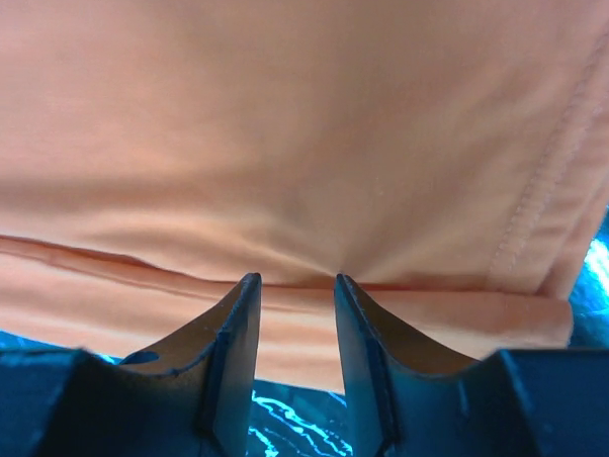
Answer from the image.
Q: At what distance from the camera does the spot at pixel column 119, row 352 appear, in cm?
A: 24.2 centimeters
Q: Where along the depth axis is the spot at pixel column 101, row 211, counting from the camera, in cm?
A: 18.2 centimeters
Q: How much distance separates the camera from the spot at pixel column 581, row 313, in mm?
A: 158 millimeters
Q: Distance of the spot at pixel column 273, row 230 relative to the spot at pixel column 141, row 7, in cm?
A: 9.1 centimeters
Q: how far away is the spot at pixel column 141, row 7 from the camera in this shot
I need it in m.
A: 0.128 meters
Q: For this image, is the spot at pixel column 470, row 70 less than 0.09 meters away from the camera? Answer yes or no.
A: no
